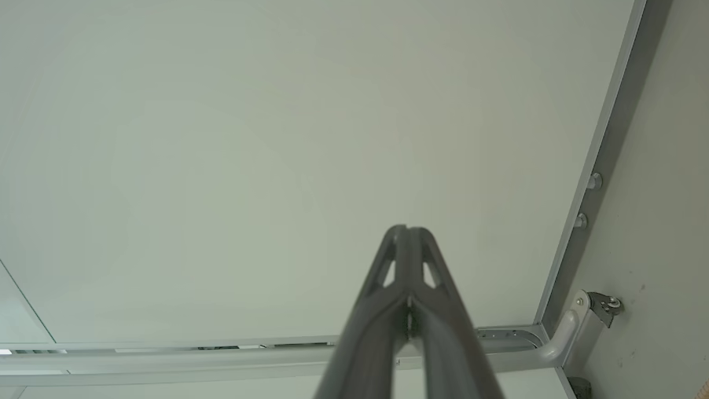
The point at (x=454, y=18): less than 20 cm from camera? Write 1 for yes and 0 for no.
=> 0
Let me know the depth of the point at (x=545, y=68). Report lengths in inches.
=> 23.7
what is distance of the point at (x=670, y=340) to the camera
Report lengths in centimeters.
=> 56.9
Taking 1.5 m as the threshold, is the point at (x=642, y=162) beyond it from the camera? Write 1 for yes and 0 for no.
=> 0
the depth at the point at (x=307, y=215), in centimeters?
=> 75.0
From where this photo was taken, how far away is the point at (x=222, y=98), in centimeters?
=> 63.3
